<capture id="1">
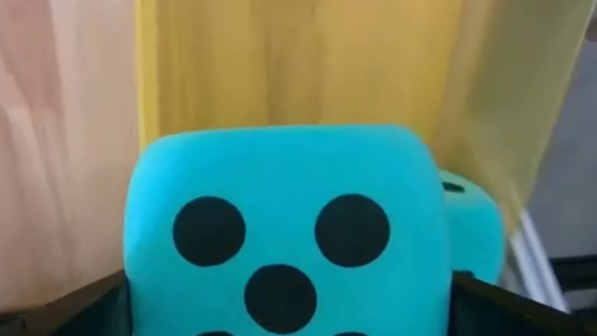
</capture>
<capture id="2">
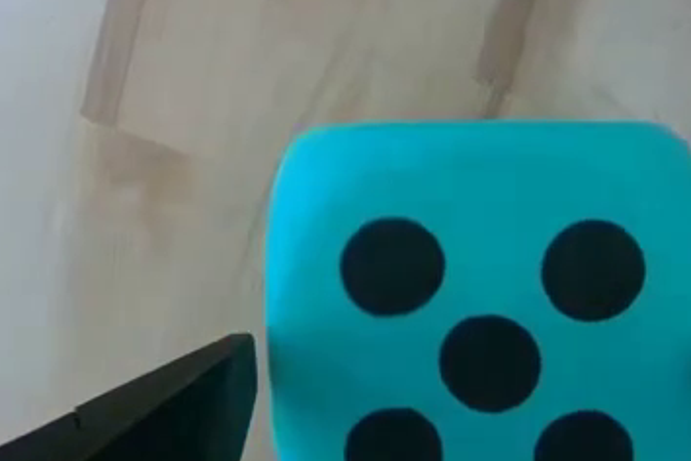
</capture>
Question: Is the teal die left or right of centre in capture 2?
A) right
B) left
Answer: A)

